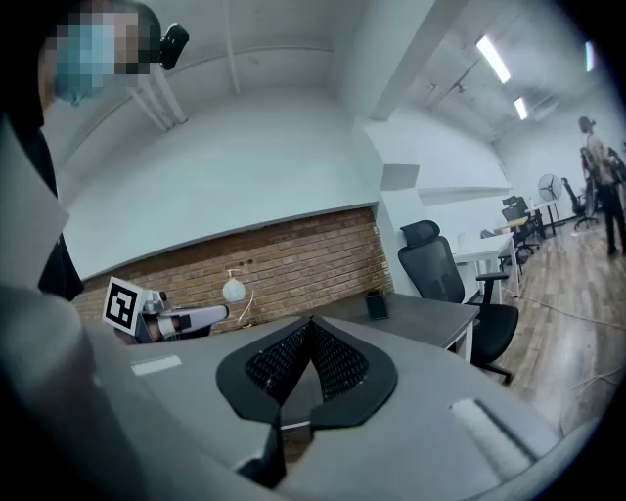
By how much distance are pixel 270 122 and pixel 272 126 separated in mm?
64

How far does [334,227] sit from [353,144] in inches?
31.12

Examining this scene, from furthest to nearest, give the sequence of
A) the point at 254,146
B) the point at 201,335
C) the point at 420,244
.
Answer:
1. the point at 254,146
2. the point at 420,244
3. the point at 201,335

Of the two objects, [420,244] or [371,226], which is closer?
[420,244]

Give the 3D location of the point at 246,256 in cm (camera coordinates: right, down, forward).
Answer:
(-49.4, 8.1, 102.0)

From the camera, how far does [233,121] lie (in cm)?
104.0

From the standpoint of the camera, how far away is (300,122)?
44.63 inches

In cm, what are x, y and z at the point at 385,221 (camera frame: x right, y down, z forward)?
(55.8, -19.0, 108.7)

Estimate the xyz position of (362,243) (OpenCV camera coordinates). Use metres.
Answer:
(0.389, -0.022, 1.171)

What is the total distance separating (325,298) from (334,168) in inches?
39.75

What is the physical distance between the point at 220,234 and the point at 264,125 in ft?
3.38

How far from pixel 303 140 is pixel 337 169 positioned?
0.40m

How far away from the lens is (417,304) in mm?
591

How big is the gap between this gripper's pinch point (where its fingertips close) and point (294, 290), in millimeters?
974

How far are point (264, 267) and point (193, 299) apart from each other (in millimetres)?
630

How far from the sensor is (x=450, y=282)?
0.81 m

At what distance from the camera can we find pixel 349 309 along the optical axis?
2.683 ft

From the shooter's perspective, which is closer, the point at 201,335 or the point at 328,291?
the point at 201,335

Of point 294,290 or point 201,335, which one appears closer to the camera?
point 201,335

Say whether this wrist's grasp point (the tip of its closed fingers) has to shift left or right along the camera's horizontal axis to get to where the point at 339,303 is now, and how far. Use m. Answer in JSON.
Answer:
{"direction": "right", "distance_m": 0.182}

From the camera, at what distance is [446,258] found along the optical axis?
2.880 feet

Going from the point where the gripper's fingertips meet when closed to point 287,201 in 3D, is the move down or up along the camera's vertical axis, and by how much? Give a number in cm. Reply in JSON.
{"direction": "up", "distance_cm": 36.3}

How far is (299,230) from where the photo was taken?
1111 mm

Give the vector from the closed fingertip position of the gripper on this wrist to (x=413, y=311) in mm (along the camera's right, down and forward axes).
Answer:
(438, 236, 440)

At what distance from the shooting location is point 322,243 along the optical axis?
1.12m

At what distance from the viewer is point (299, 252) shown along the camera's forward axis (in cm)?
108.4

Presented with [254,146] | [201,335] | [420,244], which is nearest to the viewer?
[201,335]
